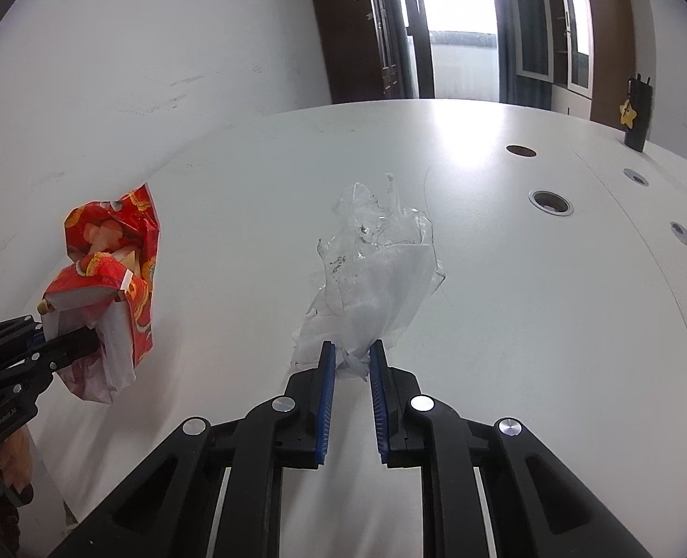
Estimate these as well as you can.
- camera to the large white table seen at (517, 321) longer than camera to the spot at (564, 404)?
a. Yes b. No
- a
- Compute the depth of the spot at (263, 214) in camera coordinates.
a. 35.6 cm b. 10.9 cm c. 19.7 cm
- a
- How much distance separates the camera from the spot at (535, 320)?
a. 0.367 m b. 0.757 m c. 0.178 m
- c
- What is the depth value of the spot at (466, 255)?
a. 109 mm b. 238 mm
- b
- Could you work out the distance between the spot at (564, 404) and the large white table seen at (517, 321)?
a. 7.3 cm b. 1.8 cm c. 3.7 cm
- a
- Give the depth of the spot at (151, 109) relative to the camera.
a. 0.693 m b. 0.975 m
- a
